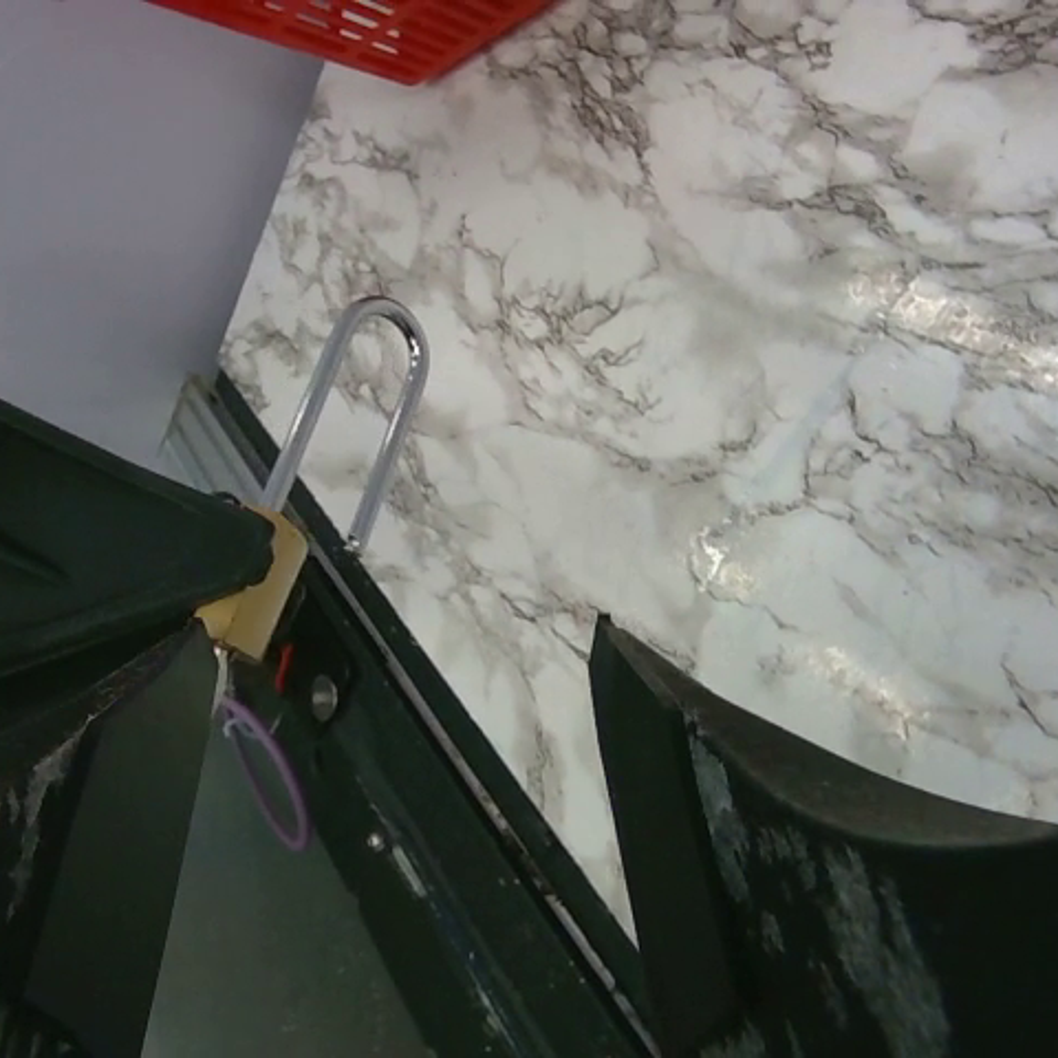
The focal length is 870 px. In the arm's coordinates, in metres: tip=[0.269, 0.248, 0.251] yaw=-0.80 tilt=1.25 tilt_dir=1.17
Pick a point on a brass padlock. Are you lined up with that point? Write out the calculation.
Brass padlock: pixel (241, 622)
Going straight down, the gripper lands at: (935, 669)
Gap right in the image ≈ -0.023 m
Gap up in the image ≈ 0.005 m
Image right, in the arm's axes = (cos(yaw), sin(yaw)) = (cos(-0.80), sin(-0.80)) = (0.697, -0.717)
Image up, in the arm's axes = (-sin(yaw), cos(yaw)) = (0.717, 0.697)
Move = gap right × image right + gap up × image up = -0.023 × (0.697, -0.717) + 0.005 × (0.717, 0.697) = (-0.012, 0.020) m
New position = tip + move = (0.269, 0.248) + (-0.012, 0.020) = (0.257, 0.268) m
Length of the move = √((-0.012)² + 0.020²) = 0.023 m
Lined up (within 0.02 m)? 0.023 ≥ 0.02, so no
